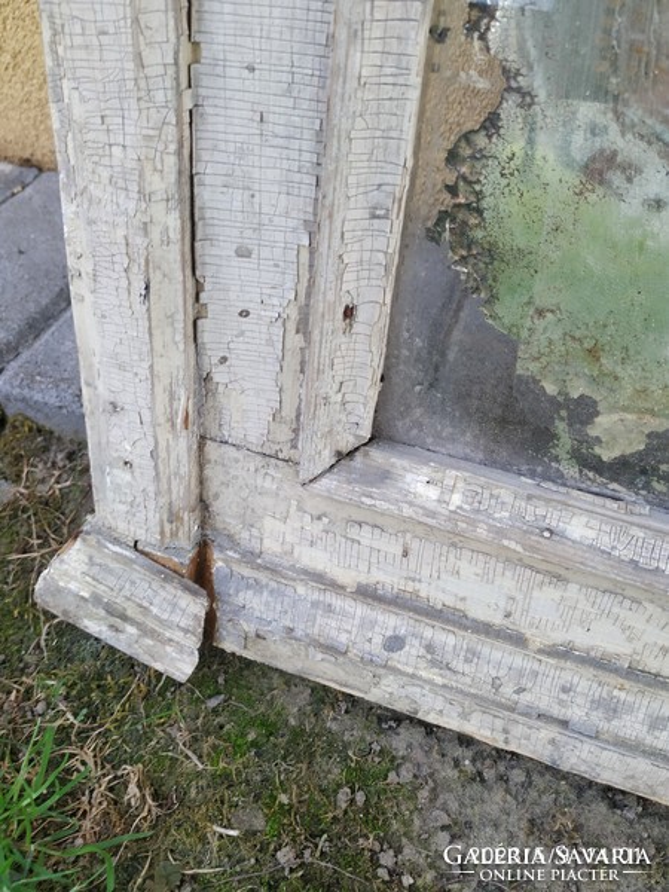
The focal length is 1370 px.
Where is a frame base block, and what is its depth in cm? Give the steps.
Location: (127, 602)
Opposite edges: (52, 561), (199, 644)
Span in pixels = sqrt((199 - 52)^2 + (644 - 561)^2) = 169 px
Real span: about 8.5 cm
Depth = focal length * real span / span in pixels = 1370 * 8.5 / 169 = 68.9 cm
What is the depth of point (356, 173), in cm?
56.2
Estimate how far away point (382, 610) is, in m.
0.673
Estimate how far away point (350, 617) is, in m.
0.680
